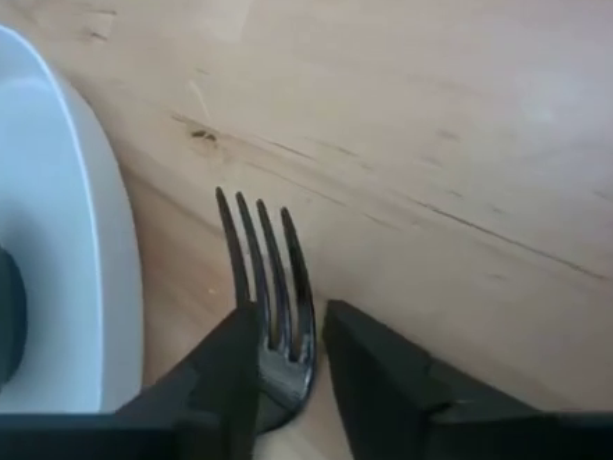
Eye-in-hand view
Prompt: Sideways and up-down adjustment to point the claw at the tines @ (263, 259)? A rough figure will do. Tell me briefly.
Response: That's 1 centimetre left and 1 centimetre up.

Prompt: How far must the end effector move forward until its tips are level with the tines @ (263, 259)? A rough figure will do. Tell me briefly.
Response: Around 1 centimetre forward.

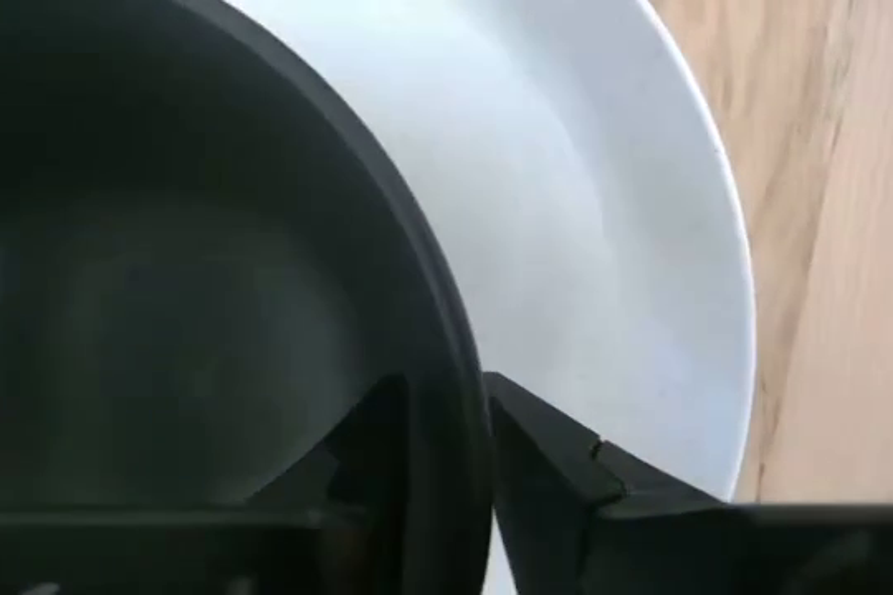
Prompt: Sideways and up-down adjustment to point the claw at the plate @ (607, 248)? A rough figure will do. Tell me briefly.
Response: That's 4 centimetres right and 2 centimetres up.

Prompt: How far must the end effector move forward until its tips are level with the plate @ (607, 248)? A rough figure will do. Tell me briefly.
Response: Around 4 centimetres forward.

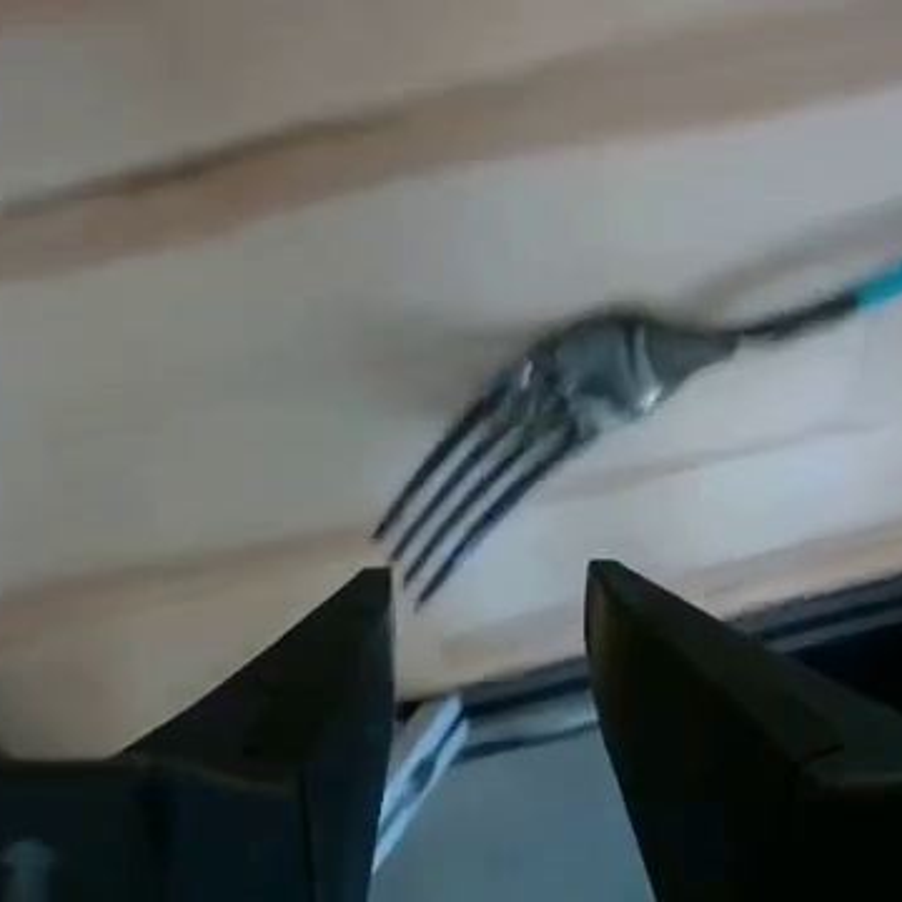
Prompt: Sideways and up-down adjustment to point the claw at the fork @ (567, 402)? A rough figure will do. Tell me briefly.
Response: That's 2 centimetres right and 1 centimetre up.

Prompt: How far must the end effector move forward until its tips are level with the fork @ (567, 402)? A rough figure will do. Tell me briefly.
Response: Around 6 centimetres forward.

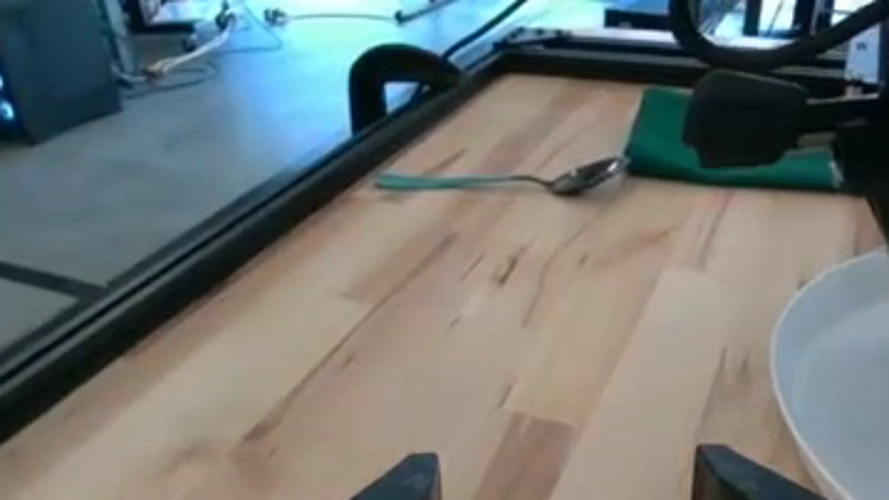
Prompt: Sideways and up-down adjustment to point the claw at the napkin @ (776, 152)? A rough figure will do. Tell me briefly.
Response: That's 9 centimetres right and 2 centimetres up.

Prompt: How far must the end effector move forward until its tips are level with the napkin @ (776, 152)? A rough figure will do. Tell me briefly.
Response: Around 19 centimetres forward.

